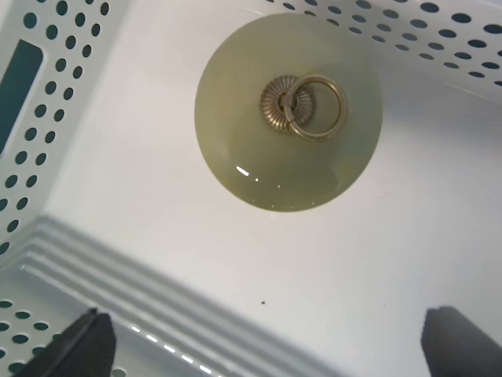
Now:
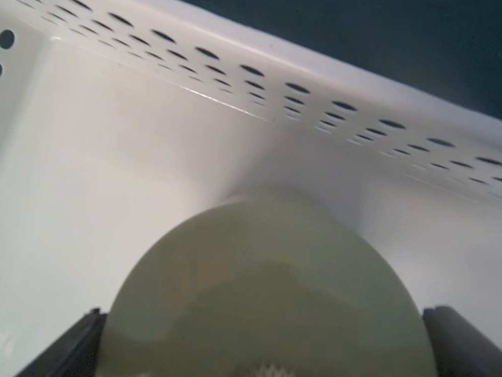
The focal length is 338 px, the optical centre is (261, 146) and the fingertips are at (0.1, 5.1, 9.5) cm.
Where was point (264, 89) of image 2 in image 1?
out of view
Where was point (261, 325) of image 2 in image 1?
[281, 61]
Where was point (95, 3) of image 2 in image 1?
out of view
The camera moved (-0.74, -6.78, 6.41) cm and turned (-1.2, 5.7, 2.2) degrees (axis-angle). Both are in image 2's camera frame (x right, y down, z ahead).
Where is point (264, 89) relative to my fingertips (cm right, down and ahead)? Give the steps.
Same point in image 1: out of view, so can't triangulate
Estimated depth ≈ 11.5 cm
Right of the camera = (x - centre x) × depth / focal length = (264 - 261) × 11.5 / 338 = 0.1 cm
Down from the camera = (y - centre y) × depth / focal length = (89 - 146) × 11.5 / 338 = -1.9 cm
Offset = (right, down, depth) - fingertips = (0.1, -1.9, 11.5) - (0.1, 5.1, 9.5) = (0.0, -7.0, 2.0) cm
Between the fingers? no
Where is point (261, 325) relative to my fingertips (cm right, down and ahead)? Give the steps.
Same point in image 1: (281, 61)
Lens distortion: small, but non-square pixels can throw off triangulation
Estimated depth ≈ 6.8 cm
Right of the camera ≈ 0.0 cm
Down from the camera ≈ 3.4 cm
Offset = (right, down, depth) - fingertips = (0.0, 3.4, 6.8) - (0.1, 5.1, 9.5) = (-0.1, -1.7, -2.7) cm
Between the fingers? no
